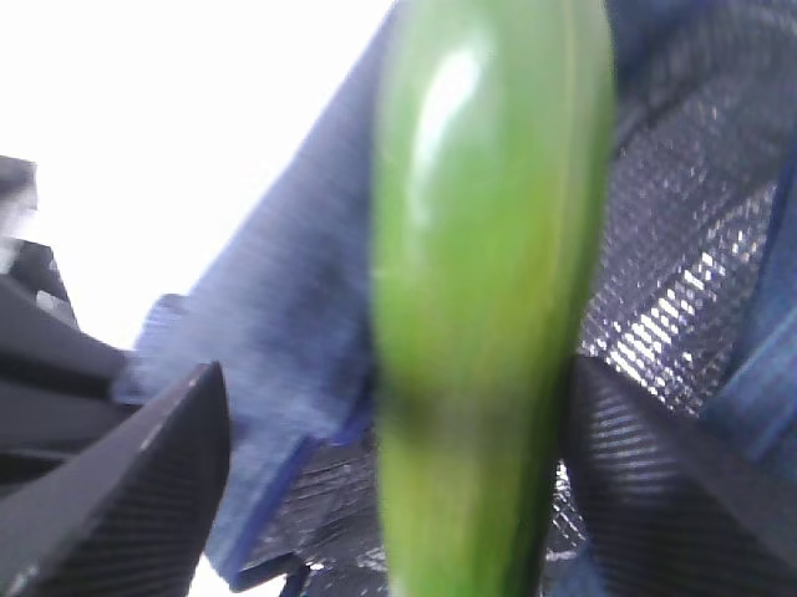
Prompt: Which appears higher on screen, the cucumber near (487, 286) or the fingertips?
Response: the cucumber near (487, 286)

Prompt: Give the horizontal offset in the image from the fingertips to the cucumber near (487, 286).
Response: right 0.016 meters

